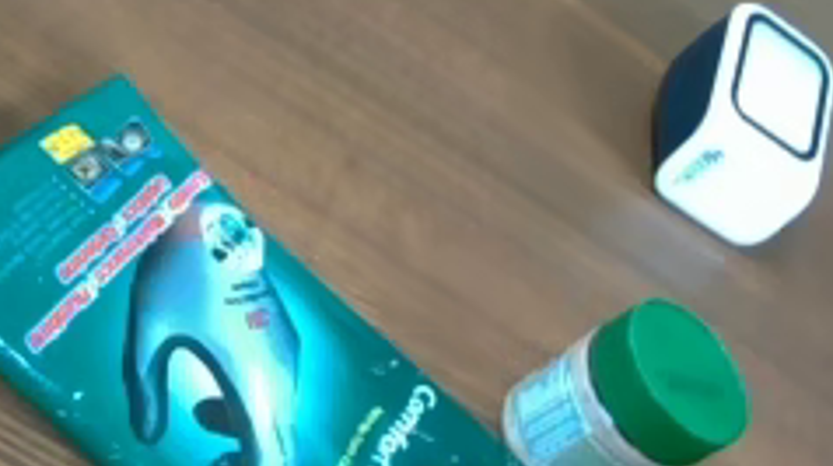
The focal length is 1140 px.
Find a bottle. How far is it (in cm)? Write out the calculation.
Position in the image: (631, 408)
Edge pixels: (520, 457), (727, 354)
Span in the image = √((727 − 520)² + (457 − 354)²) = 231 px
Real span ≈ 9.5 cm
Distance = focal length × real span ÷ span in the image = 1140 × 9.5 ÷ 231 = 46.9 cm
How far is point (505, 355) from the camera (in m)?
0.533
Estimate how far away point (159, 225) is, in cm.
43.8
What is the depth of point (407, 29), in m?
0.646
